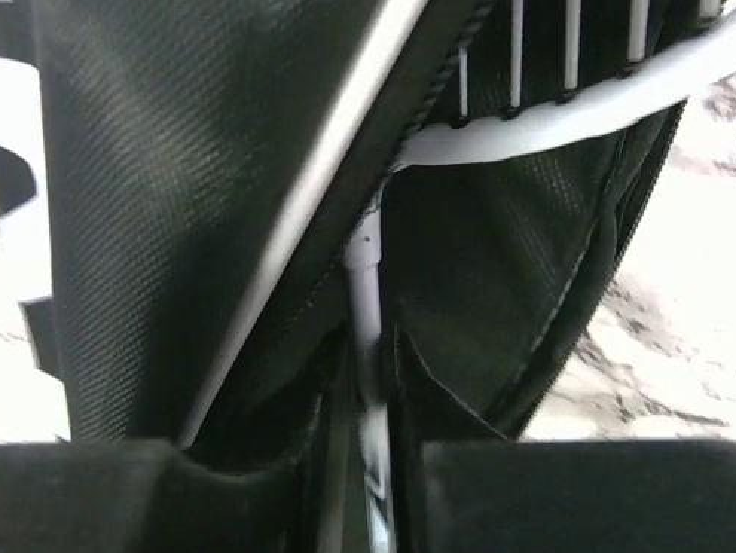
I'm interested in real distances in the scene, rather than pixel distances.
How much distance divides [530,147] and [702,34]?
3.6 centimetres

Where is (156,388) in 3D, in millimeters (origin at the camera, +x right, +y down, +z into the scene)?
(-35, 19, 99)

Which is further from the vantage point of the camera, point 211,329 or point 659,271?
point 659,271

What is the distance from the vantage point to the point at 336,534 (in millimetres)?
115

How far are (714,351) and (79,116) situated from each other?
0.150m

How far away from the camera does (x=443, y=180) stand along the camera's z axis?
5.48 inches

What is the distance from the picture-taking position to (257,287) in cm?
8.8

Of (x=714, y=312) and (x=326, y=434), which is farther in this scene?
(x=714, y=312)

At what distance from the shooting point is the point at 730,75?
11.9 cm

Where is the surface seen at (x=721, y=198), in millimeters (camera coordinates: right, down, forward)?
(81, -18, 130)

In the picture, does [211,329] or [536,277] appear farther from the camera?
[536,277]

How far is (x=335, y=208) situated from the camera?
81mm

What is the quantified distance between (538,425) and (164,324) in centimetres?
12.3

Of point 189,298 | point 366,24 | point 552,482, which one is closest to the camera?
point 552,482

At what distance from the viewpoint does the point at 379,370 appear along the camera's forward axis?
129 mm

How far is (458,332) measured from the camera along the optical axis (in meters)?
0.157

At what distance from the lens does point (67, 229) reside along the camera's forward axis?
3.71 inches

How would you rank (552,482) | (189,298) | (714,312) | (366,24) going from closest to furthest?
(552,482), (366,24), (189,298), (714,312)

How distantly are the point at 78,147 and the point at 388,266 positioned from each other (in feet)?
0.269

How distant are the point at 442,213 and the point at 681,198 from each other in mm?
56

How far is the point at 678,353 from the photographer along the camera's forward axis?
0.490ft

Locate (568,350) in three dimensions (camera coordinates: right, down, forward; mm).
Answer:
(54, 20, 156)

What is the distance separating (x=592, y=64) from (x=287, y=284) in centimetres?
8.1
